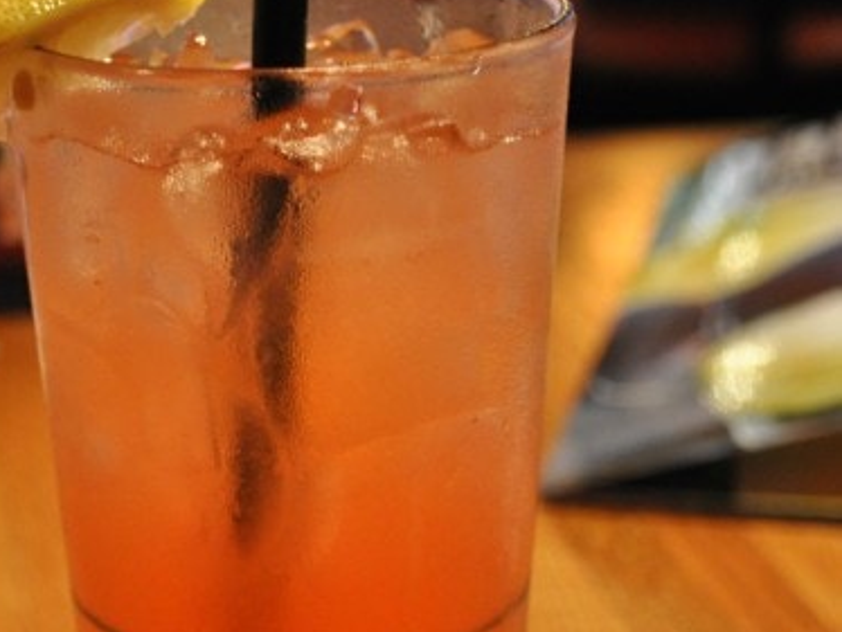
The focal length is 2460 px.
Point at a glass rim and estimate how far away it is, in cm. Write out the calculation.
Location: (356, 68)
Edges: (37, 50), (572, 5)
Size in pixels = √((572 − 37)² + (50 − 5)²) = 537 px
Physical size ≈ 8.4 cm
Depth = focal length × physical size / size in pixels = 2460 × 8.4 / 537 = 38.5 cm
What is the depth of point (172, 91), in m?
0.36
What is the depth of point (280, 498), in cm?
37.5
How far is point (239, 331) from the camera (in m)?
0.37
